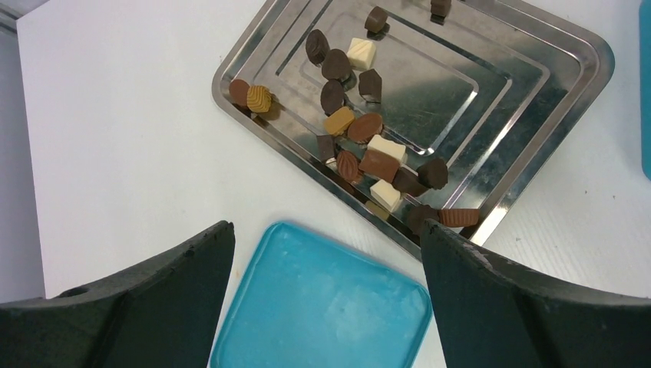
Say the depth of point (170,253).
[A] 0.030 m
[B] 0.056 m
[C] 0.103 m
C
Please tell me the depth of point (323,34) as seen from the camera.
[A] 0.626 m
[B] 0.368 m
B
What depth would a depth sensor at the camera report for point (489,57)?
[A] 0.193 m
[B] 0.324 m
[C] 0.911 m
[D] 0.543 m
B
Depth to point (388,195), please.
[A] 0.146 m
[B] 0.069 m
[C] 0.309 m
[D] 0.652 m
C
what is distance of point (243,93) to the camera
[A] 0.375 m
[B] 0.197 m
A
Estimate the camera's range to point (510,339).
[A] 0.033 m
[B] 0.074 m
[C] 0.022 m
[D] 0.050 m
B
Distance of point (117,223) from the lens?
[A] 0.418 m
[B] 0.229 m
A
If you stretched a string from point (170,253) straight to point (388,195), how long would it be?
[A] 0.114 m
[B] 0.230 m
B
